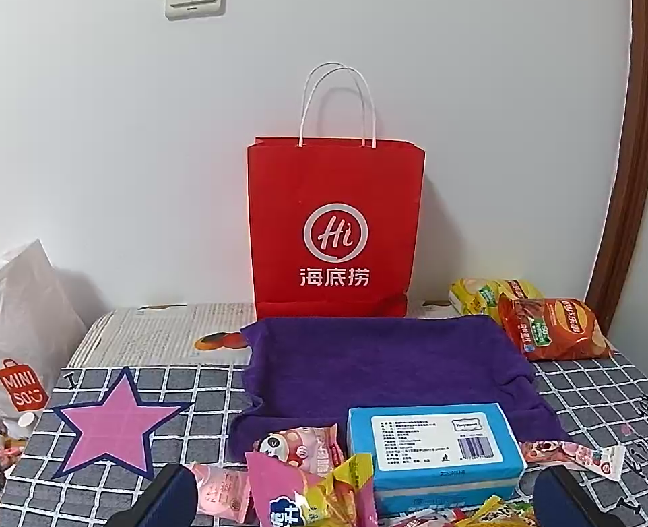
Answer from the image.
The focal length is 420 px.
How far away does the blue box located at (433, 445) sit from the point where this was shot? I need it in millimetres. ~329 millimeters.
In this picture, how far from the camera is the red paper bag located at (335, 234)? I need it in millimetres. ~553 millimeters.
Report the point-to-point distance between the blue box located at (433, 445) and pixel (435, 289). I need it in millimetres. ~437 millimeters.
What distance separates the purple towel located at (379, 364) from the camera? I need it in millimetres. ~528 millimeters.
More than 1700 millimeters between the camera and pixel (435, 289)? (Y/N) N.
